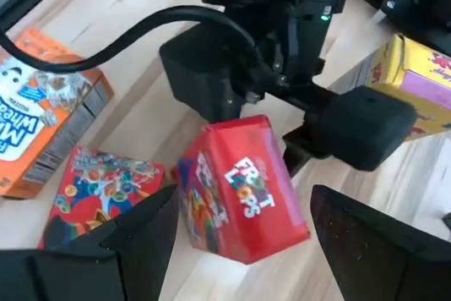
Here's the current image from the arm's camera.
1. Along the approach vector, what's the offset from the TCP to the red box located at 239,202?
0.8 cm
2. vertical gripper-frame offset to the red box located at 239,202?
0.7 cm down
